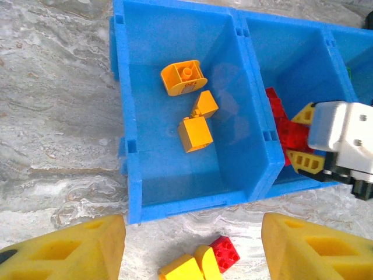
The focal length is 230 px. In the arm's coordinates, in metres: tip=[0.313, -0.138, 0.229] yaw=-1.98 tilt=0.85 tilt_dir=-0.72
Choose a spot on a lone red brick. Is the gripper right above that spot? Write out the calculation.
Lone red brick: at (227, 254)
Spot straight below the gripper: (137, 225)
Gap right in the picture: about 0.115 m
Gap up in the picture: about -0.035 m
Picture right, in the arm's axes = (cos(yaw), sin(yaw)) = (cos(-1.98), sin(-1.98)) = (-0.398, -0.917)
Picture up, in the arm's axes = (-sin(yaw), cos(yaw)) = (0.917, -0.398)
Move = gap right * picture right + gap up * picture up = 0.115 * (-0.398, -0.917) + (-0.035) * (0.917, -0.398) = (-0.078, -0.092) m
Goal = tip + move = (0.313, -0.138) + (-0.078, -0.092) = (0.235, -0.230) m
Distance to move = sqrt((-0.078)^2 + (-0.092)^2) = 0.121 m
Lined up (within 0.02 m)? 0.121 >= 0.02, so no
